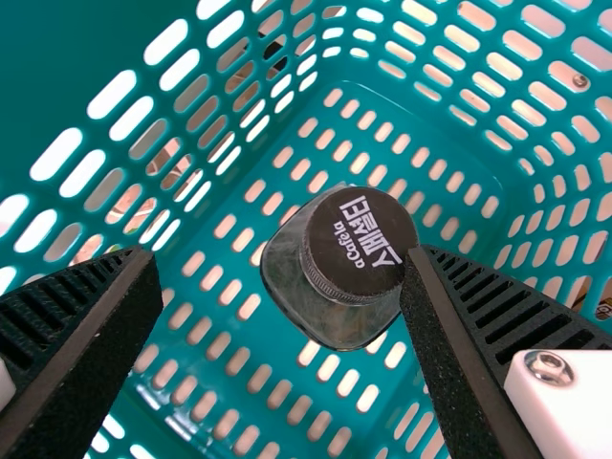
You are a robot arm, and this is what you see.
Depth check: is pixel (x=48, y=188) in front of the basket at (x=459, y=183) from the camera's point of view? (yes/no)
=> Yes
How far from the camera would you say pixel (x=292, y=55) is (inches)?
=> Approximately 10.3 in
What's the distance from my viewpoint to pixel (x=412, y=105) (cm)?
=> Approximately 32.2 cm
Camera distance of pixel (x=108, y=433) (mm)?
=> Approximately 222 mm
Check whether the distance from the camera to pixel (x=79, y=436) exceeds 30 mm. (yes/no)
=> Yes
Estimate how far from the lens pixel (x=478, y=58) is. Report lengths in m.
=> Approximately 0.256 m
